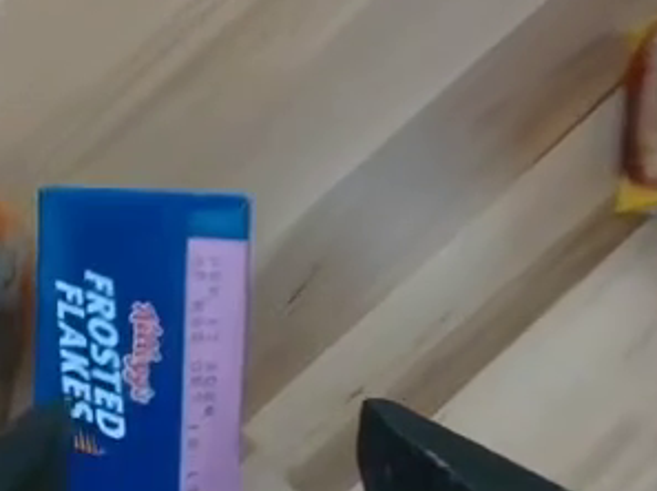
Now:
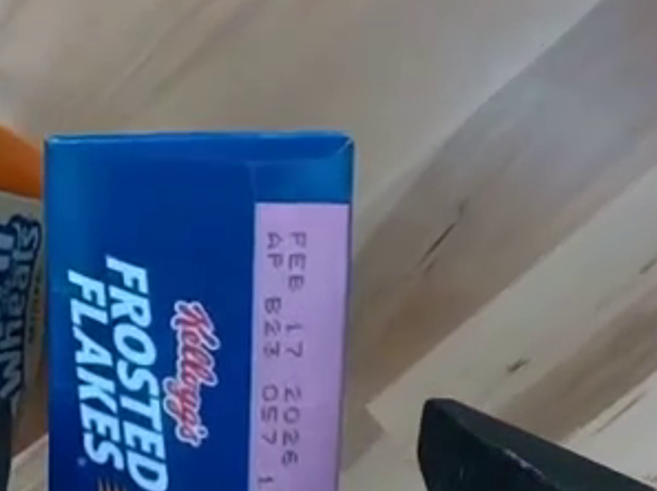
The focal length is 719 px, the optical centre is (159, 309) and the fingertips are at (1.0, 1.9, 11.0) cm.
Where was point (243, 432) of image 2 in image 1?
[178, 393]
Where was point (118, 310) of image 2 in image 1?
[92, 308]
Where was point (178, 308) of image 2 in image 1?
[134, 307]
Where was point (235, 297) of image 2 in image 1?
[174, 300]
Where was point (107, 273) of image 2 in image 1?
[84, 281]
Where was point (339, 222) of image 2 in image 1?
[241, 252]
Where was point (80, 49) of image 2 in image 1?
[10, 126]
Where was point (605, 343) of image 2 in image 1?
[418, 375]
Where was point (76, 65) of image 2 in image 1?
[6, 138]
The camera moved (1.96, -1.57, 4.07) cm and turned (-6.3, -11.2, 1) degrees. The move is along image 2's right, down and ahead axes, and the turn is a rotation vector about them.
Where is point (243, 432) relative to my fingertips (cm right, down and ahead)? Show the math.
Match in image 1: (178, 393)
Lens distortion: small
Corrected for the turn = (178, 393) rotated by (6.3, 11.2, -1) degrees = (322, 313)
Shift in y = 313 − 432 = -119 px
Pixels from centre = 313 − 309 = 4 px
Depth = (focal length × move down − pixels from centre × move ahead) / shift = (719 × (-1.57) − 4 × 4.07) / (-119) = (-1128.83 − 16.28) / (-119) = -1145.11 / (-119) = 9.6 cm
Right of the camera = (x − centre x) × depth / focal length = (243 − 159) × 9.6 / 719 = 1.1 cm
Down from the camera = (y − centre y) × depth / focal length = (432 − 309) × 9.6 / 719 = 1.6 cm
Offset = (right, down, depth) − fingertips = (1.1, 1.6, 9.6) − (1.0, 1.9, 11.0) = (0.1, -0.3, -1.4) cm
Is that point where the fingertips would close? yes
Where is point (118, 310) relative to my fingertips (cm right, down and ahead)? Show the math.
Match in image 1: (92, 308)
Lens distortion: small
Corrected for the turn = (92, 308) rotated by (6.3, 11.2, -1) degrees = (232, 228)
Shift in x = 232 − 118 = 114 px
Pixels from centre = 232 − 159 = 73 px
Depth = (focal length × move right − pixels from centre × move ahead) / shift = (719 × 1.96 − 73 × 4.07) / 114 = (1409.24 − 297.11) / 114 = 1112.13 / 114 = 9.8 cm
Right of the camera = (x − centre x) × depth / focal length = (118 − 159) × 9.8 / 719 = -0.6 cm
Down from the camera = (y − centre y) × depth / focal length = (310 − 309) × 9.8 / 719 = 0.0 cm
Offset = (right, down, depth) − fingertips = (-0.6, 0.0, 9.8) − (1.0, 1.9, 11.0) = (-1.6, -1.9, -1.2) cm
Is that point where the fingertips would close? no
